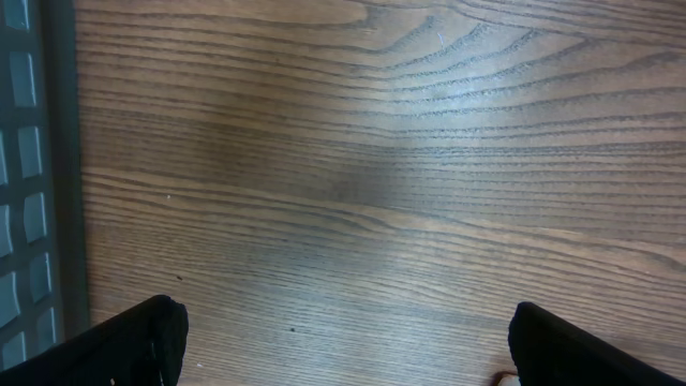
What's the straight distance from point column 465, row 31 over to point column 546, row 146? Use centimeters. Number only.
8.8

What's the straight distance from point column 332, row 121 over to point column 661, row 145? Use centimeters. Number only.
20.8

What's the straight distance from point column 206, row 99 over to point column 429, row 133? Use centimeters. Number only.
14.3

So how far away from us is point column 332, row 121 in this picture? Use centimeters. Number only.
22.1

